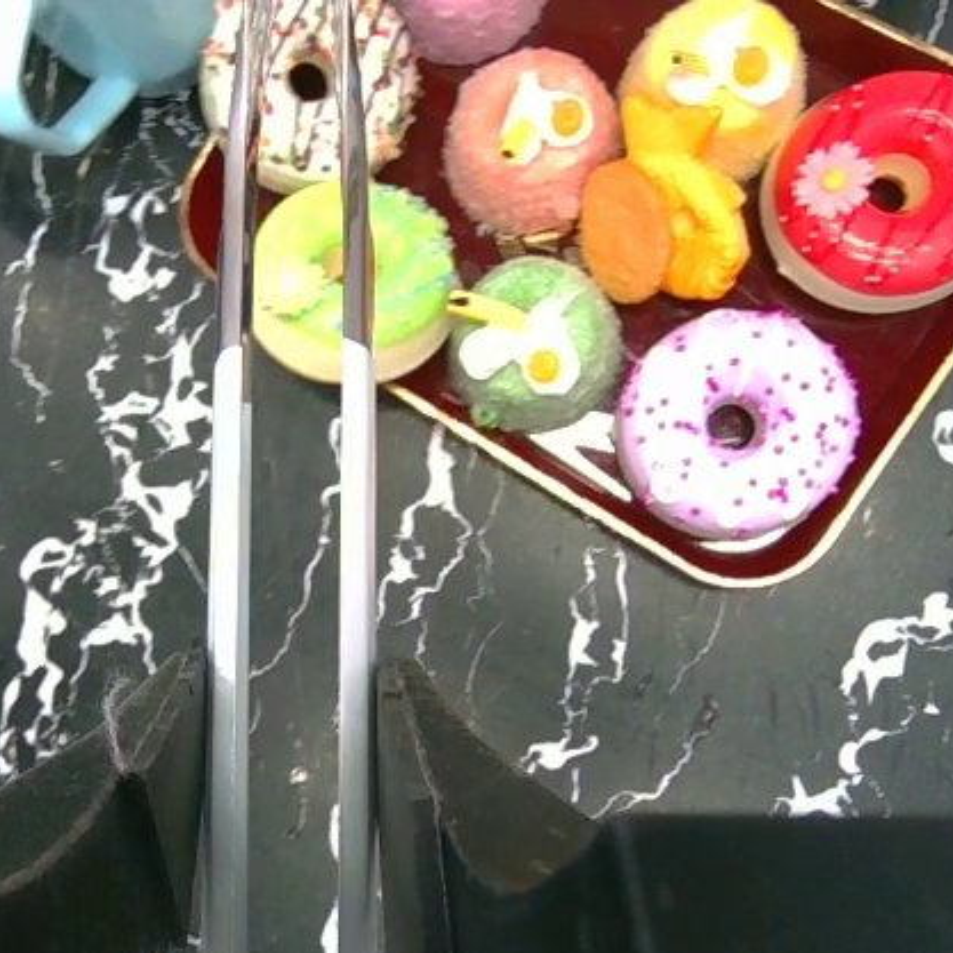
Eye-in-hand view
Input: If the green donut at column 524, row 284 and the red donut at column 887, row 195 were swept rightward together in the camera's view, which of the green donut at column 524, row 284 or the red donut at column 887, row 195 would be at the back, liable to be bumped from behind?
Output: the green donut
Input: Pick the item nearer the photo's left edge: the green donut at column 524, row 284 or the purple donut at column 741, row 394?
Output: the green donut
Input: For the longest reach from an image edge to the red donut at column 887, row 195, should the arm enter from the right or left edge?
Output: left
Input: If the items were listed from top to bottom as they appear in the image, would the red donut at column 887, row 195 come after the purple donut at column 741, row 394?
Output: no
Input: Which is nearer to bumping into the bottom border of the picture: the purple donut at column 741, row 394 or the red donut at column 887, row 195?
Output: the purple donut
